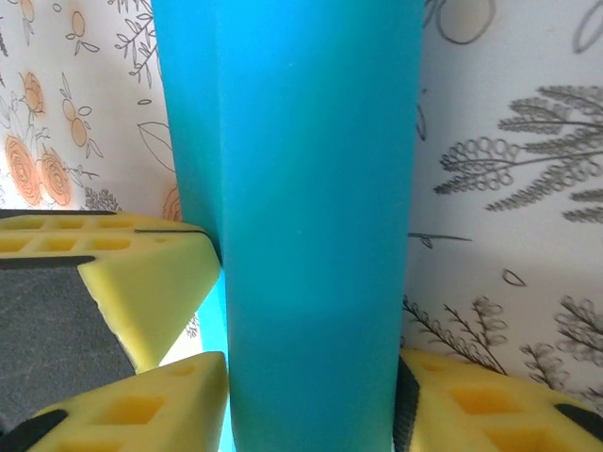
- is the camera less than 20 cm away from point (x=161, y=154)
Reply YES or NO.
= YES.
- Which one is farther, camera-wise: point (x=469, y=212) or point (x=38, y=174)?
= point (x=38, y=174)
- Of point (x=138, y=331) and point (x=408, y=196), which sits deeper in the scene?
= point (x=138, y=331)
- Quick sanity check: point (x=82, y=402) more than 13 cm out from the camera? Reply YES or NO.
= NO.
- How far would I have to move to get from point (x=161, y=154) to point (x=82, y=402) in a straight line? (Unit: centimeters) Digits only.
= 8.1
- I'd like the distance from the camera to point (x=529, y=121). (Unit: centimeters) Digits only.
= 6.2
